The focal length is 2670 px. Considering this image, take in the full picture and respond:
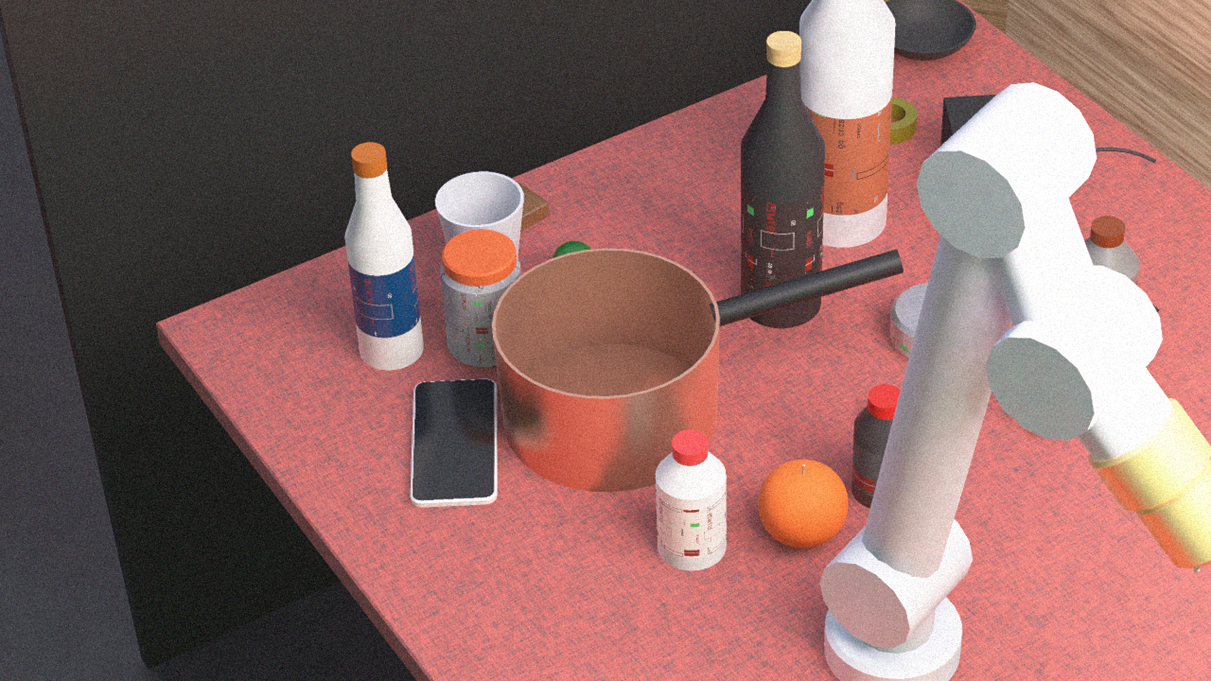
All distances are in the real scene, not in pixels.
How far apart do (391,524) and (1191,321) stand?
771 millimetres

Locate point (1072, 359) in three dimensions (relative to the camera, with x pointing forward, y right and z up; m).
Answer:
(1.774, 0.310, -0.013)

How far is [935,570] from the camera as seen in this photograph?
6.876ft

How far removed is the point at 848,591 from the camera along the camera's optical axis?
6.912ft

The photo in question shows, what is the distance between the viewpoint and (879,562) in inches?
81.93

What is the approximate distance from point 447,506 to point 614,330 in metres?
0.25

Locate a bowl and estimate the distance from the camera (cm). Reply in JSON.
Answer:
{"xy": [930, 27], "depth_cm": 284.5}

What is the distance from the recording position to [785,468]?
2.26 metres

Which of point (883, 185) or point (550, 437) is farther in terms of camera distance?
point (883, 185)

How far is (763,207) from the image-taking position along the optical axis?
2408 mm

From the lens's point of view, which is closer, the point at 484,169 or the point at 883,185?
the point at 883,185

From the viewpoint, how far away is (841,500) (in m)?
2.25

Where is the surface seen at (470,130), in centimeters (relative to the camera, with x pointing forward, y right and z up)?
(297.3, -15.0, 23.3)

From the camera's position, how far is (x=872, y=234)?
101.81 inches

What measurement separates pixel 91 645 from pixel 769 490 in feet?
4.08

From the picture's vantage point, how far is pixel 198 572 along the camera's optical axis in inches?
123.44

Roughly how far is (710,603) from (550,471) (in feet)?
0.67

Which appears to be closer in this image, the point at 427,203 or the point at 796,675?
the point at 796,675
